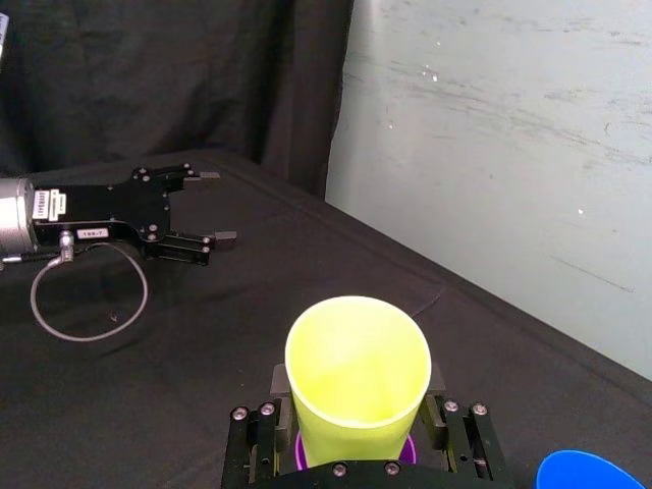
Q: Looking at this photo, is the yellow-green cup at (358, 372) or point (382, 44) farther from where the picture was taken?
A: point (382, 44)
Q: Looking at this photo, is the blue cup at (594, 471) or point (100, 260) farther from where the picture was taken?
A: point (100, 260)
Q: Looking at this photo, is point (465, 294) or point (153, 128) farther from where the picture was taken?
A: point (153, 128)
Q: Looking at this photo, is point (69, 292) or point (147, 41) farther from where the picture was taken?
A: point (147, 41)
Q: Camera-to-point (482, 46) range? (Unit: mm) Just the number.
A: 660
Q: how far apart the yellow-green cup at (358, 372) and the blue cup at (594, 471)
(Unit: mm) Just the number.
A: 153
